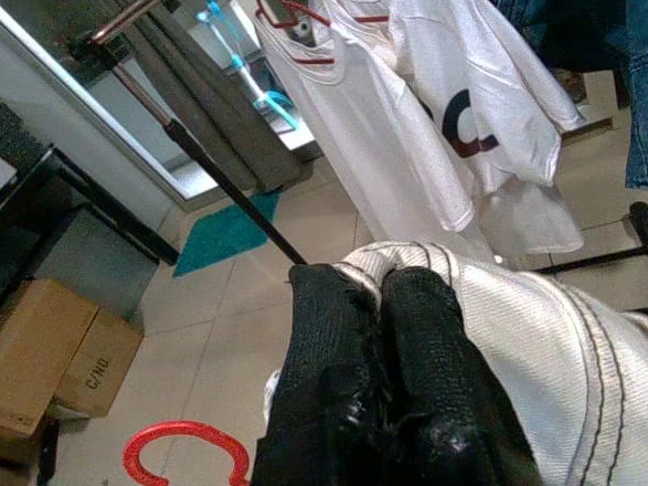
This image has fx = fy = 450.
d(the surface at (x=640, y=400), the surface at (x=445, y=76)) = 0.500 m
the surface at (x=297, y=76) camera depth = 0.685 m
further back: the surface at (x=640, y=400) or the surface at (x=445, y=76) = the surface at (x=445, y=76)
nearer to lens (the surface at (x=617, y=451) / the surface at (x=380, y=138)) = the surface at (x=617, y=451)
